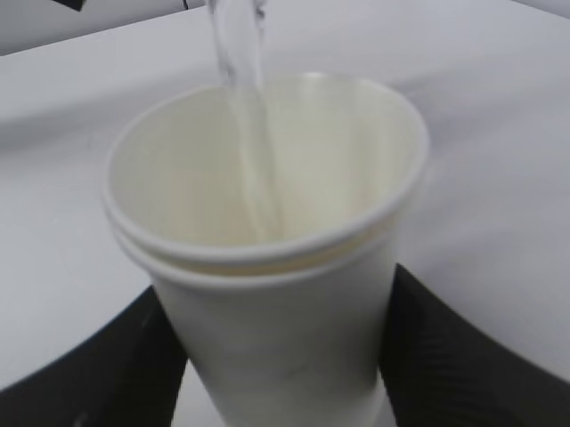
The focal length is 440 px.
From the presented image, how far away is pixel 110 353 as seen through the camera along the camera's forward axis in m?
0.077

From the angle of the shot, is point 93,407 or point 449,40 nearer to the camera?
point 93,407

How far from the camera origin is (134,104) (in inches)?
16.15

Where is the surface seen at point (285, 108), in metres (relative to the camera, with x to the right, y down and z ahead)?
(0.000, -0.027, 0.133)

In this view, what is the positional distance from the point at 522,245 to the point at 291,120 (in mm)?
136

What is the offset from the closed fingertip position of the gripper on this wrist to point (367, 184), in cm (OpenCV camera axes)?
(2.4, -2.9, 0.4)

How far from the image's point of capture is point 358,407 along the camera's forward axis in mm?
126

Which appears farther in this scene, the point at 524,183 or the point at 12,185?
the point at 12,185

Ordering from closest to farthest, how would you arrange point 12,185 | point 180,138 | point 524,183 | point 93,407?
1. point 93,407
2. point 180,138
3. point 524,183
4. point 12,185

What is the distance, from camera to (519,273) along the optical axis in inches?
7.52

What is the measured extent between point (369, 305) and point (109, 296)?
0.548 feet

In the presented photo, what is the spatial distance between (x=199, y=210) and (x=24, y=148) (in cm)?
31.4

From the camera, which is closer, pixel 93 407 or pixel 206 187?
pixel 93 407

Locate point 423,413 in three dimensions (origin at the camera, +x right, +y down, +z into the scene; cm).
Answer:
(2.6, 4.2, 8.5)

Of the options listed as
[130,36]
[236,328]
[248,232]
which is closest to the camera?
[236,328]

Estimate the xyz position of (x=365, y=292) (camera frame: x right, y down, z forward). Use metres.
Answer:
(0.016, 0.020, 0.091)

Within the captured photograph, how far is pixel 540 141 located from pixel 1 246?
1.094ft

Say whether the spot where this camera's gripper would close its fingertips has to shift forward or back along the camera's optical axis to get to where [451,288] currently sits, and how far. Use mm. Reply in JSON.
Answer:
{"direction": "forward", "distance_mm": 69}

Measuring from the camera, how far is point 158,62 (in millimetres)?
494

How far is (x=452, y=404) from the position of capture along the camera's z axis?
0.071 metres

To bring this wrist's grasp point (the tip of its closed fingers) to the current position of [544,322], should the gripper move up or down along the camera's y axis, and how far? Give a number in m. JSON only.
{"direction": "down", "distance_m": 0.023}

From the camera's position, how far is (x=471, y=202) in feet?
0.767

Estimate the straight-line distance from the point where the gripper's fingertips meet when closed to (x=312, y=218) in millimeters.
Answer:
34

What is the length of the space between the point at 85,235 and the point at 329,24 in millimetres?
369

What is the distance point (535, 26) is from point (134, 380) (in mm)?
457

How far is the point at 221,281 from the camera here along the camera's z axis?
7.8 cm

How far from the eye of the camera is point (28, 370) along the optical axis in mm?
194
